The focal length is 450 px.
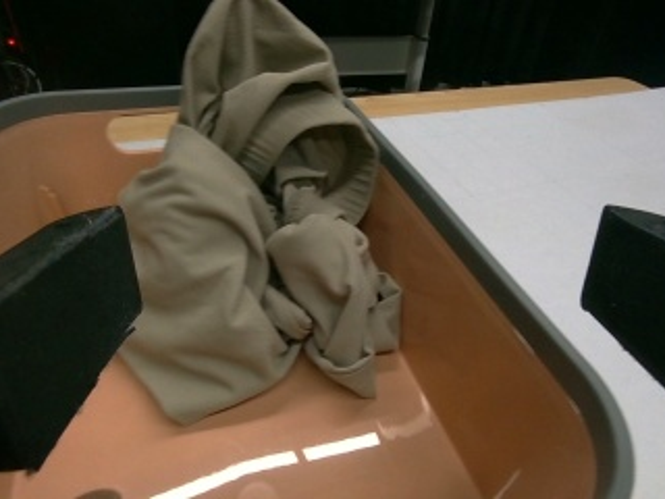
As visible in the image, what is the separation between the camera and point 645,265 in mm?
72

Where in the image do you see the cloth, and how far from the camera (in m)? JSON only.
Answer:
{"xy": [256, 250], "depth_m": 0.195}

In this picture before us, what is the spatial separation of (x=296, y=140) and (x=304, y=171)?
1.6 centimetres

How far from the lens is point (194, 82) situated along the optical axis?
7.80 inches

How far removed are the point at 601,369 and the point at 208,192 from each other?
226 mm

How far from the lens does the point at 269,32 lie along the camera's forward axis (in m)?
0.199

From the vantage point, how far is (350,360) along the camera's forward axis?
0.656 ft

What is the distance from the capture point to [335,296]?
0.196 meters

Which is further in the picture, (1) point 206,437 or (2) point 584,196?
(2) point 584,196

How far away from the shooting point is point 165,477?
0.595ft

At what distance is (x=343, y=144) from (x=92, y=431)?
178 millimetres

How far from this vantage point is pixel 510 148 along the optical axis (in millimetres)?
440

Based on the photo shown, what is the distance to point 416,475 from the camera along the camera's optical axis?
7.48 inches

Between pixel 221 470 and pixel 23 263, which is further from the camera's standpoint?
pixel 221 470

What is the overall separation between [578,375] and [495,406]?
1.75 inches

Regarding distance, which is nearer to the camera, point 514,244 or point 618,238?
point 618,238

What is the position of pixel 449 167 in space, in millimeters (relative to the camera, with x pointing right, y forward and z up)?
(105, 402, 73)

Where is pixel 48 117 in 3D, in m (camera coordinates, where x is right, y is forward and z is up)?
(-0.154, 0.245, 0.072)
